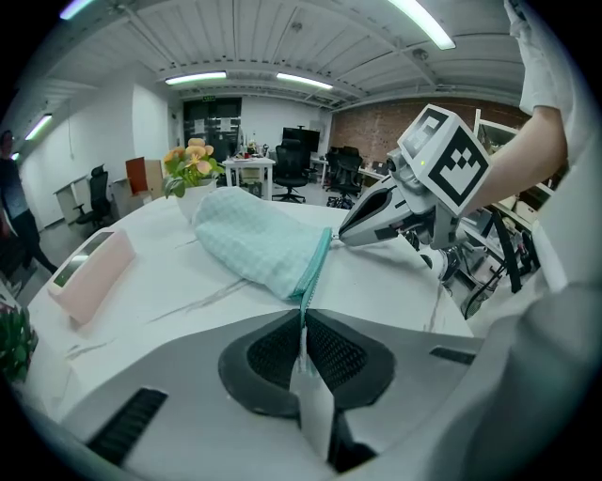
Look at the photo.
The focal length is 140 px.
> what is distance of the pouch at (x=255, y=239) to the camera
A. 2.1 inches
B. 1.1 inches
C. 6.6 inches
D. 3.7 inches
C
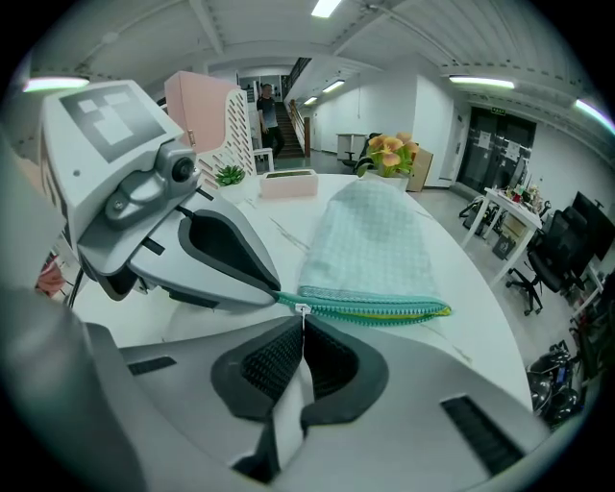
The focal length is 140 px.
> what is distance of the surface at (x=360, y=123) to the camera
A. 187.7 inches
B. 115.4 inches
B
